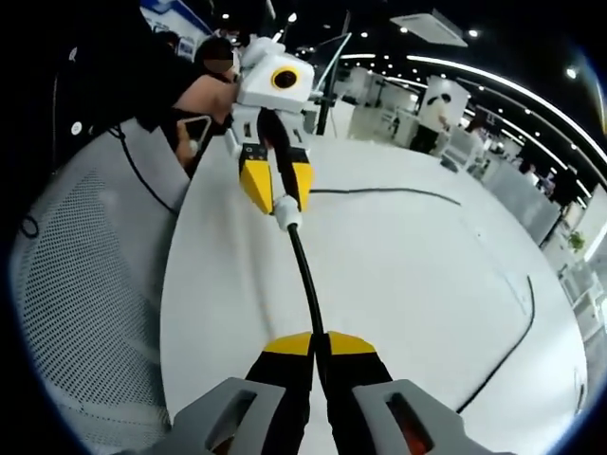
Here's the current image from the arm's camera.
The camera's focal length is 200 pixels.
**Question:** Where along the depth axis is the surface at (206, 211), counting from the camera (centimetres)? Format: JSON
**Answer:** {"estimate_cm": 26.9}

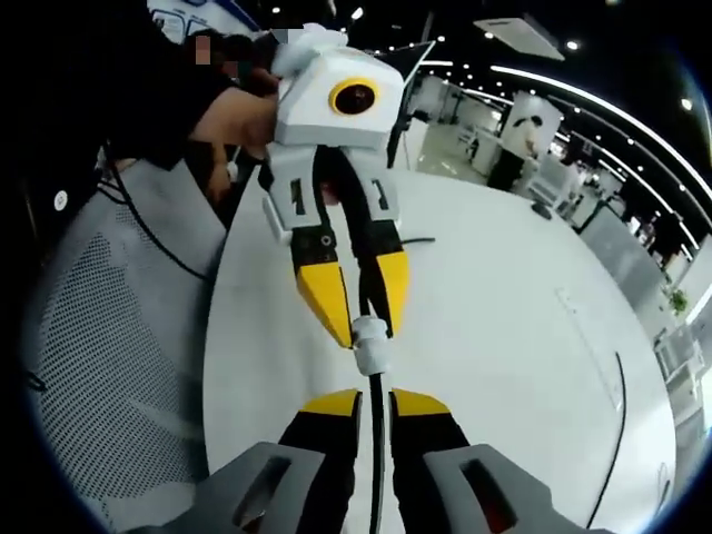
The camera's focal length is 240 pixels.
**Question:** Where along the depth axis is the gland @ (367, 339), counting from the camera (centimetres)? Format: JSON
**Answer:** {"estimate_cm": 12.6}

